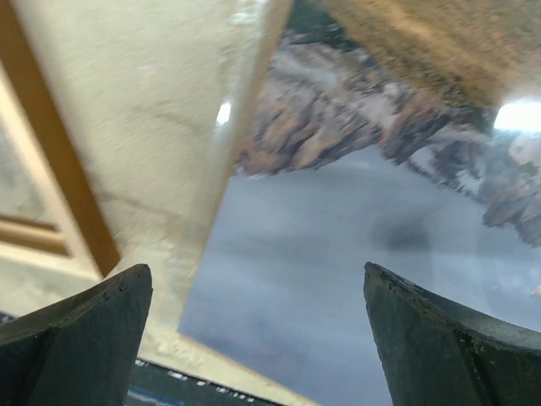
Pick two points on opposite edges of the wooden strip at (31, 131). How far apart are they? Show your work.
Real span ≈ 2.4 cm
Opposite edges: (12, 142), (59, 118)
Apparent span = √((59 − 12)² + (142 − 118)²) = 53 px
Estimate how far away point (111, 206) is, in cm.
21.0
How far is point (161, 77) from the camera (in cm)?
14.9
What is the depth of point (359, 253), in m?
0.165
